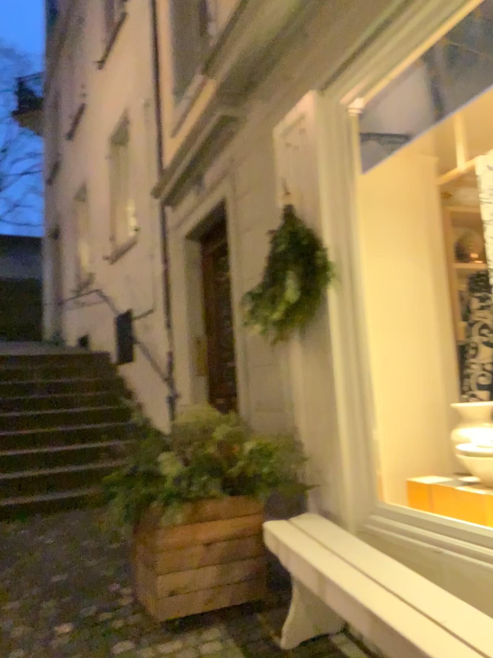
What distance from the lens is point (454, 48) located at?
205 cm

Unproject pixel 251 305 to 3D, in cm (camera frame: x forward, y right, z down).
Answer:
(263, 3, -8)

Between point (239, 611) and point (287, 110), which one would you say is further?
point (287, 110)

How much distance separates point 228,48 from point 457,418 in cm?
232

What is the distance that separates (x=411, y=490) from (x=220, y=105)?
2541mm

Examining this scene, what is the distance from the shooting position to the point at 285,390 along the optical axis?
10.0 feet

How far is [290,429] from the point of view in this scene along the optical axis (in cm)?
301

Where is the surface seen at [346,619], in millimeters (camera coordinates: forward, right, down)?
(1775, 326, 958)

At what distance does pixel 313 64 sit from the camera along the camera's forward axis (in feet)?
8.81

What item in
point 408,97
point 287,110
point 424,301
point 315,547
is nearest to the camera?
point 315,547

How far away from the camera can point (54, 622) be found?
2559 mm

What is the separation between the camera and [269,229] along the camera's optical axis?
3.18 m

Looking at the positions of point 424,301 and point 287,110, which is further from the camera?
point 287,110

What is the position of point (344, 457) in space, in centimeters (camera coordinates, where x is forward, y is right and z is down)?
(245, 44, 60)

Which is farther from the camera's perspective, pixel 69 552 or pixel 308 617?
pixel 69 552

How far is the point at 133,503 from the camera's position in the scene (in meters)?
2.55

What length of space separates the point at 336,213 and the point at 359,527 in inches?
55.0

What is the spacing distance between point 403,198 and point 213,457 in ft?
5.11

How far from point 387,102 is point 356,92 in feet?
0.55

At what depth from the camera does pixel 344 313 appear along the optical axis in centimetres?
249

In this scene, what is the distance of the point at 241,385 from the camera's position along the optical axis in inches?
141

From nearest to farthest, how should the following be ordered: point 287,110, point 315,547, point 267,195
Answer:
point 315,547, point 287,110, point 267,195

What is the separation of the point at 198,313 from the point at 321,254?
2291mm
